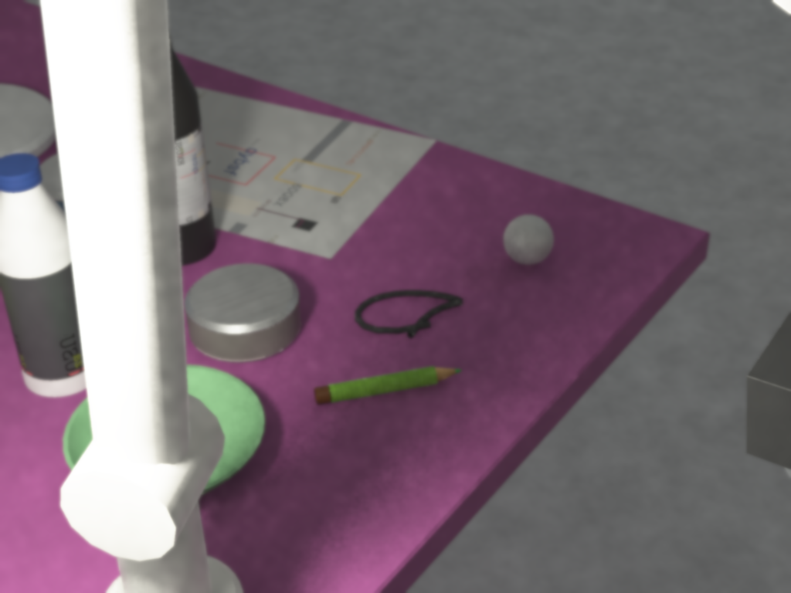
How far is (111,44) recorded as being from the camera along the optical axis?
0.487 metres

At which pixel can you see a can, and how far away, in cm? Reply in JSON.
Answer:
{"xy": [242, 313], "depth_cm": 93.6}

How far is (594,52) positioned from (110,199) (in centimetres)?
263.6

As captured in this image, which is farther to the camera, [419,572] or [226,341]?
[226,341]

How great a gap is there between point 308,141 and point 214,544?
1.643 feet

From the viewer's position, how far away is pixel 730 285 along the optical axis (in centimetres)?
229.1

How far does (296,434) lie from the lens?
0.883 m

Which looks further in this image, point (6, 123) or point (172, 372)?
point (6, 123)

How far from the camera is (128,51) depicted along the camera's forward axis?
0.491m

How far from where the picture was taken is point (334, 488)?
0.840m

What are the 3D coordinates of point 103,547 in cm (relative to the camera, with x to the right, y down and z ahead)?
(-14.9, 12.8, 65.4)

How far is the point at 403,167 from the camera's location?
116.1cm

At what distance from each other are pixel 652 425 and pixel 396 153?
97.2 cm

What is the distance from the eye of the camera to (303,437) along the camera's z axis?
2.887ft

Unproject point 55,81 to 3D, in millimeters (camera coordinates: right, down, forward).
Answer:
(-135, -85, 508)

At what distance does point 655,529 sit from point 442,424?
103.1 cm

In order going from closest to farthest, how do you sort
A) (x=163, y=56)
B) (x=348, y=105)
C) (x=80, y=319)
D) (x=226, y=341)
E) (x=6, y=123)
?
1. (x=163, y=56)
2. (x=80, y=319)
3. (x=226, y=341)
4. (x=6, y=123)
5. (x=348, y=105)

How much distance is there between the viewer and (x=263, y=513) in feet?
2.702
